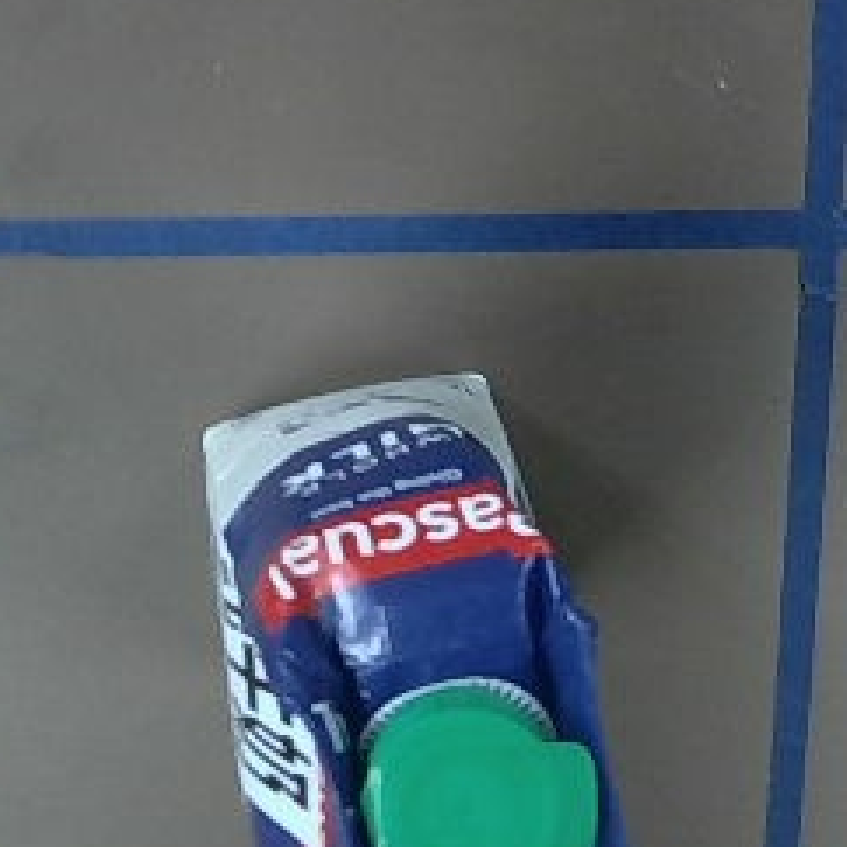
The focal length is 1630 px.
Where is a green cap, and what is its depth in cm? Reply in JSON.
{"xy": [481, 799], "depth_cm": 23.9}
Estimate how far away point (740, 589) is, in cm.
43.0
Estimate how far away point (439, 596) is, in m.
0.25
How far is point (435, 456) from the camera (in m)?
0.28
